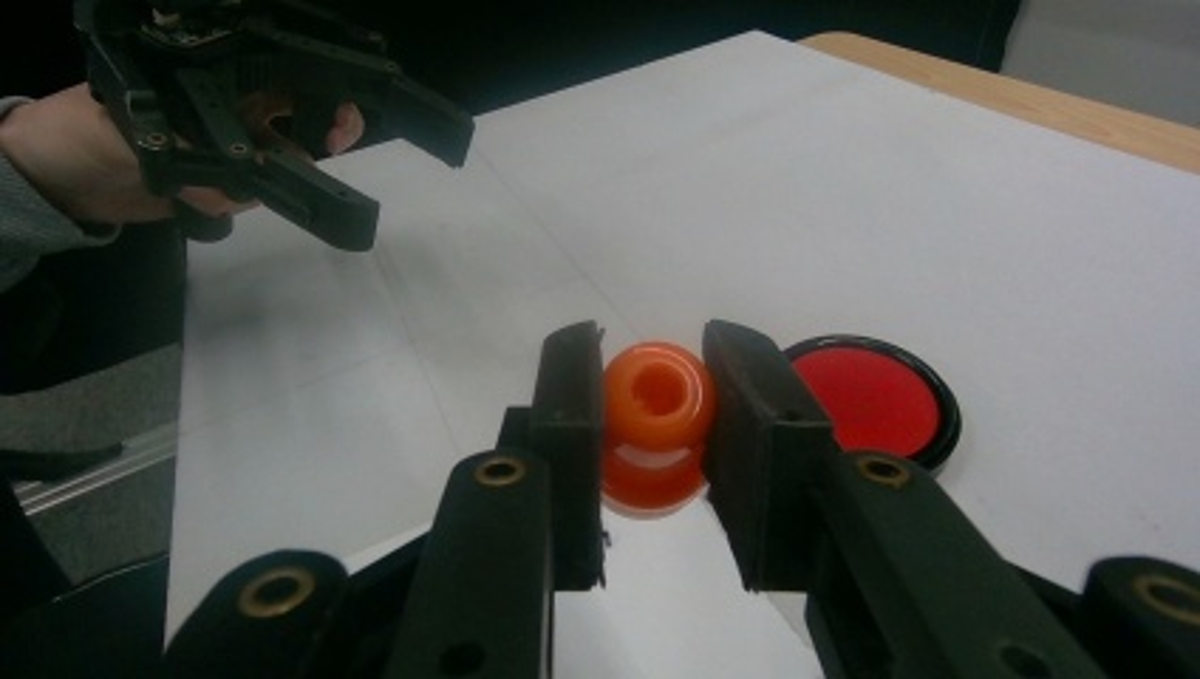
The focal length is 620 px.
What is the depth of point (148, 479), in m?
1.119
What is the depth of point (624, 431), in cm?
9.3
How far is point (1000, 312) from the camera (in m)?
0.262
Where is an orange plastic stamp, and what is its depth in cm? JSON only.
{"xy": [660, 394], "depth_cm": 9.6}
